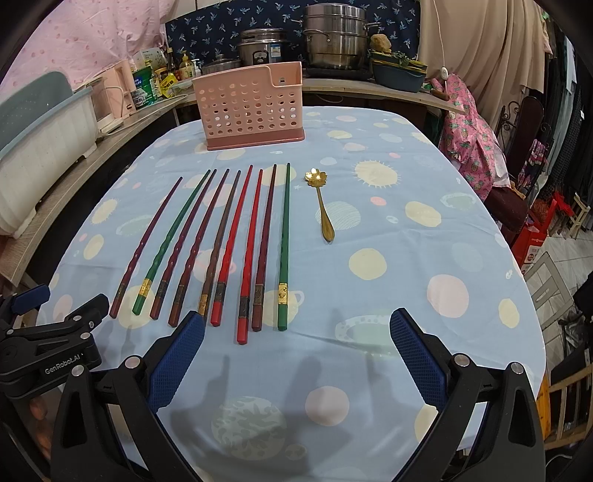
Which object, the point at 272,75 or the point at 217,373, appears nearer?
the point at 217,373

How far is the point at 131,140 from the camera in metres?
0.511

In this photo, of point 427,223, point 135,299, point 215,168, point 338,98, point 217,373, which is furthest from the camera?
point 338,98

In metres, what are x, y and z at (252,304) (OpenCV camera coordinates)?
(-0.038, 0.047, 0.186)

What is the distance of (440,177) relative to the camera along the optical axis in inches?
11.78

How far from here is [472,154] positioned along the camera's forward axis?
0.718m

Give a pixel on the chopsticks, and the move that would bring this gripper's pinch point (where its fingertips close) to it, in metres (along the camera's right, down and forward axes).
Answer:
(227, 254), offset (-0.070, -0.032, 0.087)

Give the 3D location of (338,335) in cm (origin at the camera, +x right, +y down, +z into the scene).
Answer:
(3.1, 6.6, 16.5)

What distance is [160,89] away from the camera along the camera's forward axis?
781 mm

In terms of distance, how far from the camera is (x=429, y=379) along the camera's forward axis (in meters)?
0.065

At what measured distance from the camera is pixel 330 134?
1.299ft

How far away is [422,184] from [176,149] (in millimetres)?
473

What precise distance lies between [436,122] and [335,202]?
897 millimetres

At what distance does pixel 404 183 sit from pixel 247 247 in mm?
226

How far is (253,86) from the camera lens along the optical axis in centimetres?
29.9

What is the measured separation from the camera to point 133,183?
0.343 metres

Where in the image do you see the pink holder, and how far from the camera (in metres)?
[252, 108], 0.328 metres

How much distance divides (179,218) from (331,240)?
18.7 centimetres
